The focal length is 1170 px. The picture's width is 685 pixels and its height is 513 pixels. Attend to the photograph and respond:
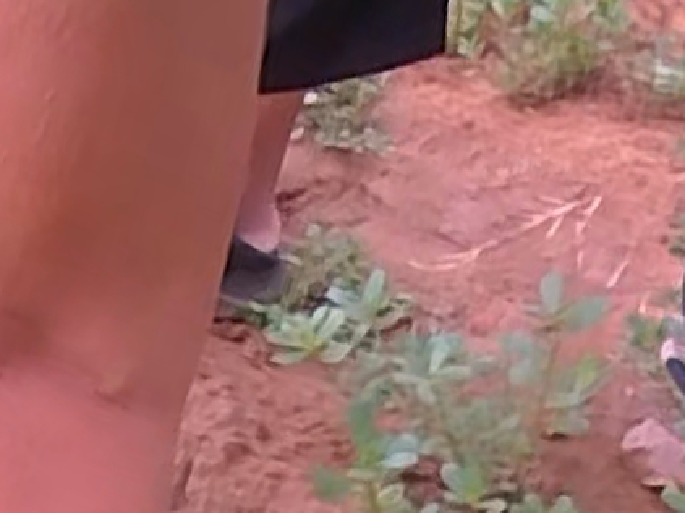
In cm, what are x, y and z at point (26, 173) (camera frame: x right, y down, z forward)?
(-6.0, -1.5, 22.8)

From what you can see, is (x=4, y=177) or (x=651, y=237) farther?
(x=651, y=237)

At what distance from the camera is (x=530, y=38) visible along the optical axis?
1.093 m

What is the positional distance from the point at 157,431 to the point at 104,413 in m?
0.016

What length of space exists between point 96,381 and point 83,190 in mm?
55

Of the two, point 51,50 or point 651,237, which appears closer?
point 51,50

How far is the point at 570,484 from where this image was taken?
2.170 feet

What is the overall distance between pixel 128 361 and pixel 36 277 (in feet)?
0.120

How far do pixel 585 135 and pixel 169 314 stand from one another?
80.7 centimetres

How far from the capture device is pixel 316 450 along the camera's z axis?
64.1cm

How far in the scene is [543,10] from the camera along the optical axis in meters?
1.089

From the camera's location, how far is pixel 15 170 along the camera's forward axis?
22.8 centimetres

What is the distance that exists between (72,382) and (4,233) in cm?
4.5

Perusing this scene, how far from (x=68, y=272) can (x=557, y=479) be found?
0.472 m

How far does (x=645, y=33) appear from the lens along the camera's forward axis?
3.593 ft

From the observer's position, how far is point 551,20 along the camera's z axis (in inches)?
42.28

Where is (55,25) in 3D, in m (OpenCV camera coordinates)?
(-0.050, -0.041, 0.213)

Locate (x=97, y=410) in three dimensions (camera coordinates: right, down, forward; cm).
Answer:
(-5.6, 3.6, 27.2)

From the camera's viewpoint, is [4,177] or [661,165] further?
[661,165]

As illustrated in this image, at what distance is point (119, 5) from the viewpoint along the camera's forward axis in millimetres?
216

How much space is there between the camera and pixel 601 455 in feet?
2.239
